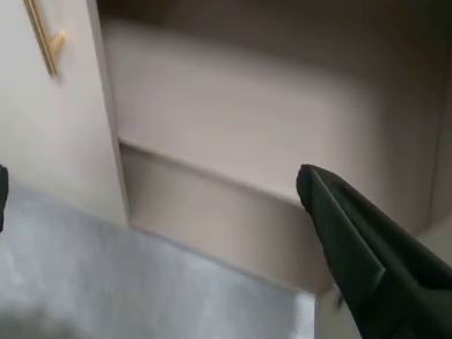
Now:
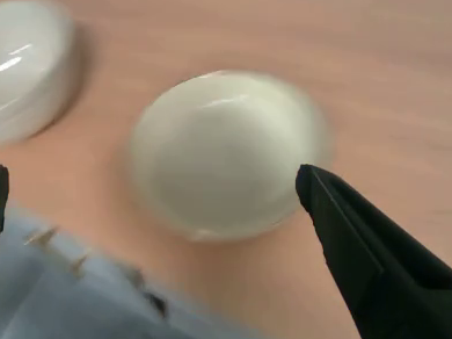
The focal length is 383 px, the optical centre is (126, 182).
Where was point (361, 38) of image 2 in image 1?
out of view
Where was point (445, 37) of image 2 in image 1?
out of view
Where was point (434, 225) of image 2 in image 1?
out of view
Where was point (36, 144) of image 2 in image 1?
out of view
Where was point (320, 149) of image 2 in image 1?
out of view
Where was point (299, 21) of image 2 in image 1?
out of view
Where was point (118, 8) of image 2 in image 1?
out of view
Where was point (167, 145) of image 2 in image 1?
out of view
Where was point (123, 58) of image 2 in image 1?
out of view
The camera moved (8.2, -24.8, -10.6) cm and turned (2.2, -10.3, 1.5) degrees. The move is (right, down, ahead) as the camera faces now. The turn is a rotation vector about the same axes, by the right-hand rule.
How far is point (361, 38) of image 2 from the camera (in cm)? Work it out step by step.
Same point in image 1: out of view, so can't triangulate
Depth by eye: about 33.6 cm
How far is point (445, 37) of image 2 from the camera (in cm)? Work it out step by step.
Same point in image 1: out of view, so can't triangulate
Depth by eye: about 31.8 cm
